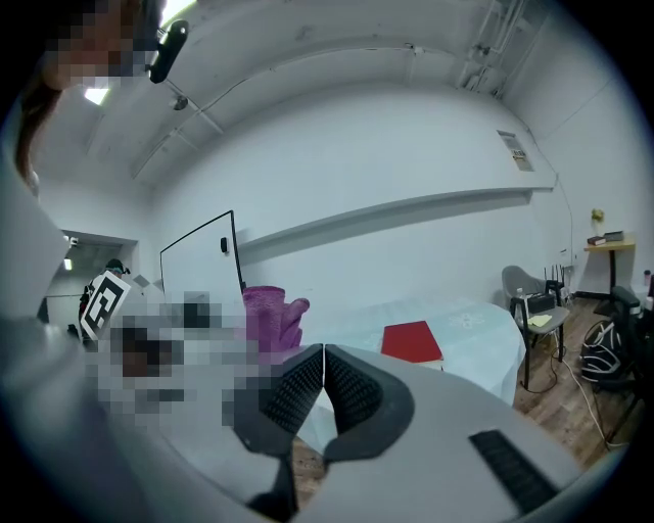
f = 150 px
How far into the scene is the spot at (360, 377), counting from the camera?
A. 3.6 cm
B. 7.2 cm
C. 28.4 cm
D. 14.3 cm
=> B.
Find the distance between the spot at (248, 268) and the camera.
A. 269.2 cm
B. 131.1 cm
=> B.
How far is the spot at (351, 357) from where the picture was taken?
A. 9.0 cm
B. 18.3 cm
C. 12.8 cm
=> A.
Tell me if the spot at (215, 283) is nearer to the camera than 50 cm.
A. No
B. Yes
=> A.
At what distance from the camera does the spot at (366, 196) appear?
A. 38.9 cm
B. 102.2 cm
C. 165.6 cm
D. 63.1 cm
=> B.
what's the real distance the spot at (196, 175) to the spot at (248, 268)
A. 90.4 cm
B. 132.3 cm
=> B.
